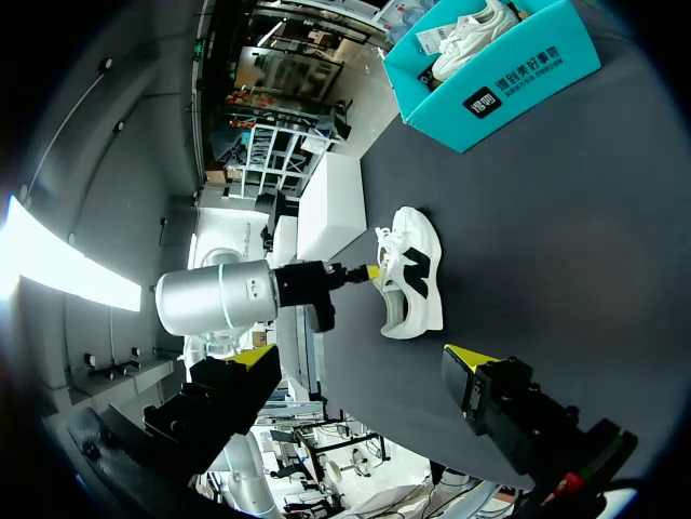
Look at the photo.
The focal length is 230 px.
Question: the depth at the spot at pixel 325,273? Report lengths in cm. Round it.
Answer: 35

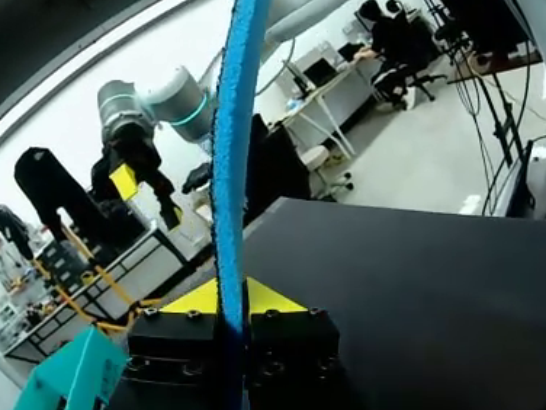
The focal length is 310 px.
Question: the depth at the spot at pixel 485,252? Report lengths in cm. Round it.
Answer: 35

